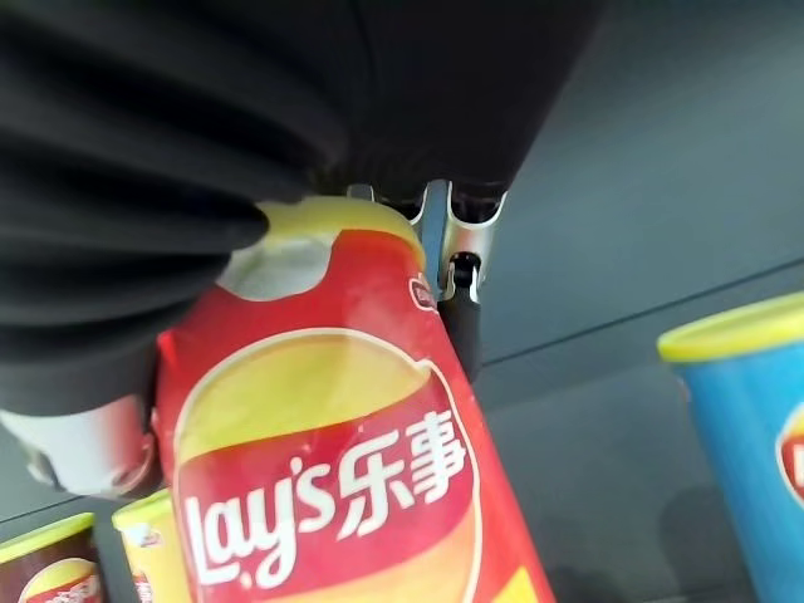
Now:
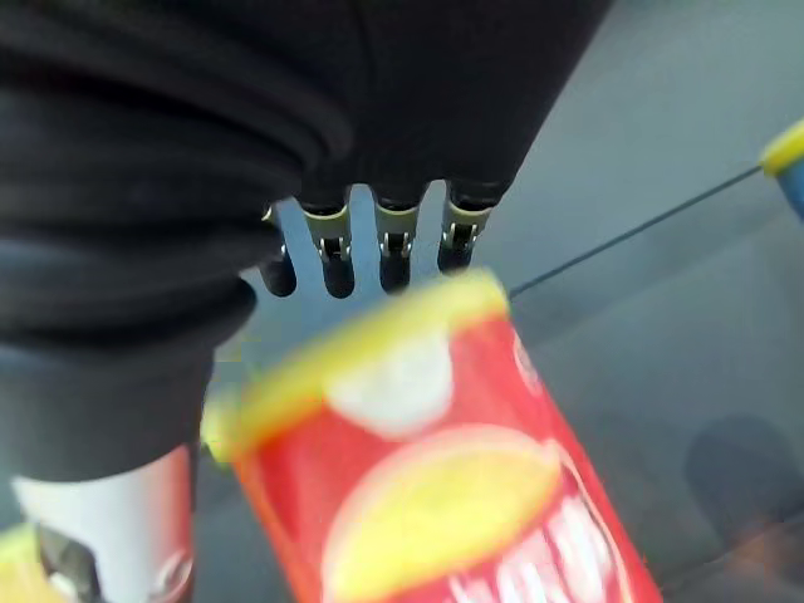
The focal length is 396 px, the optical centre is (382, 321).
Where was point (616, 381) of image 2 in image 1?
[589, 440]
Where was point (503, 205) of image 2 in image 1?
[517, 280]
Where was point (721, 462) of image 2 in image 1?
[669, 526]
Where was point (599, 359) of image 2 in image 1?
[578, 420]
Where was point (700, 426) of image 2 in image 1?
[656, 493]
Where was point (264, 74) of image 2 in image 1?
on the gripper
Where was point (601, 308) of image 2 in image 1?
[587, 379]
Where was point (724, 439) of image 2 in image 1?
[676, 508]
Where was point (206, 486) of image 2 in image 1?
hidden
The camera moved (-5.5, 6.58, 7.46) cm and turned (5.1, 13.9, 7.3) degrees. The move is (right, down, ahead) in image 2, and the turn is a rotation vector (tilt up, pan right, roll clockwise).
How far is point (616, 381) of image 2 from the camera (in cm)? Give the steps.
Same point in image 1: (589, 440)
Lens distortion: small
With the camera's turn undone = (589, 440) rotated by (-5.1, -13.9, -7.3) degrees = (497, 446)
Shift in x = 497 - 616 = -119 px
Pixels from centre = 497 - 382 = 115 px
Depth = (focal length * move right - pixels from centre * move ahead) / shift = (396 * (-5.5) - 115 * 7.46) / (-119) = (-2178 - 857.9) / (-119) = -3035.9 / (-119) = 25.5 cm
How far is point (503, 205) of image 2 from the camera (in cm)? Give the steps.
Same point in image 1: (517, 280)
Lens distortion: small
With the camera's turn undone = (517, 280) rotated by (-5.1, -13.9, -7.3) degrees = (412, 307)
Shift in y = 307 - 205 = 102 px
Pixels from centre = 307 - 321 = -14 px
Depth = (focal length * move down - pixels from centre * move ahead) / shift = (396 * 6.58 - (-14) * 7.46) / 102 = (2605.68 - (-104.44)) / 102 = 2710.12 / 102 = 26.6 cm
